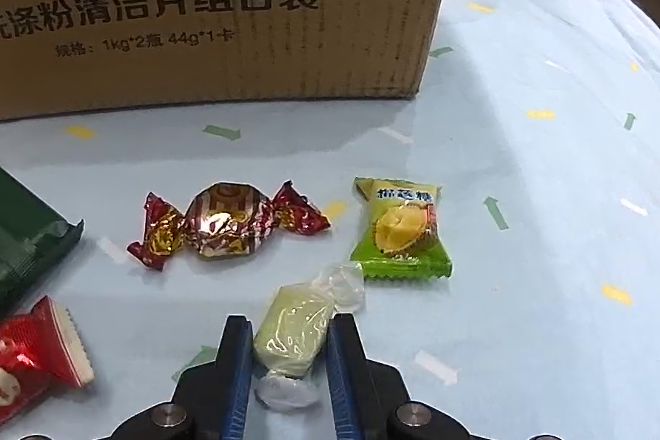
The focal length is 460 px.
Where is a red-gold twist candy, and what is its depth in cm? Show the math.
Position in the image: (230, 218)
Opposite edges: (144, 234), (310, 203)
Size in pixels = sqrt((310 - 144)**2 + (234 - 203)**2) = 169 px
True size ~ 5.3 cm
Distance from the camera = focal length * true size / size in pixels = 460 * 5.3 / 169 = 14.4 cm
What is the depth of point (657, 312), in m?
0.127
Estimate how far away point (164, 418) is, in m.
0.076
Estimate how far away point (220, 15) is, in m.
0.153
